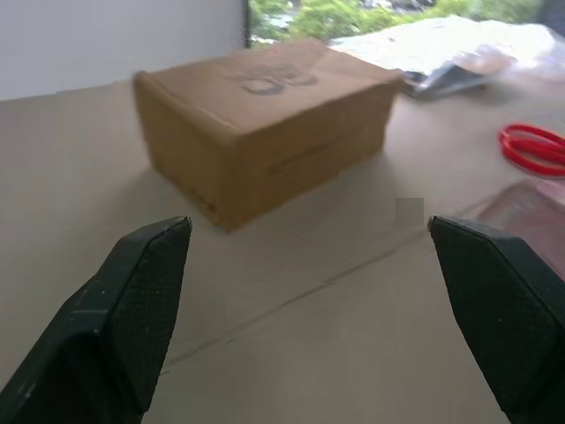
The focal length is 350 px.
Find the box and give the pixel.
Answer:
[264, 119]

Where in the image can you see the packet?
(530, 204)

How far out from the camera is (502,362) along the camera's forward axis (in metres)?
0.068

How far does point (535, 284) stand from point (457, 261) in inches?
0.93

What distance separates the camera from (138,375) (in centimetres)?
6.4

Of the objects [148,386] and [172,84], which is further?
[172,84]

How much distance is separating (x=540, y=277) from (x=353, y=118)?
0.865 feet

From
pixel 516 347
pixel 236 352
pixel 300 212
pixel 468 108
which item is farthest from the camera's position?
pixel 468 108

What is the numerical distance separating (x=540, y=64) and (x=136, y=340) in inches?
29.45

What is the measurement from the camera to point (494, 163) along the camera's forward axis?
0.365m

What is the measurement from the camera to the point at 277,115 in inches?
9.80

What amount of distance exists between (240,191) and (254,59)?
15.3 cm

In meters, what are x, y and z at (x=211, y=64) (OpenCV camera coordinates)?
(-0.066, -0.138, 0.321)

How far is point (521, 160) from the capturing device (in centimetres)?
36.0

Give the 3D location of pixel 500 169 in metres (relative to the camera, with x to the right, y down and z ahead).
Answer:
(0.227, -0.046, 0.358)

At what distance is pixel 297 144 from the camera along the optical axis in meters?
0.277

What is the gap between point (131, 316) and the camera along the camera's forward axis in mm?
63

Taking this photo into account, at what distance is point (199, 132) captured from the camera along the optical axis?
0.238 meters

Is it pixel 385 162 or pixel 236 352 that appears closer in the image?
pixel 236 352
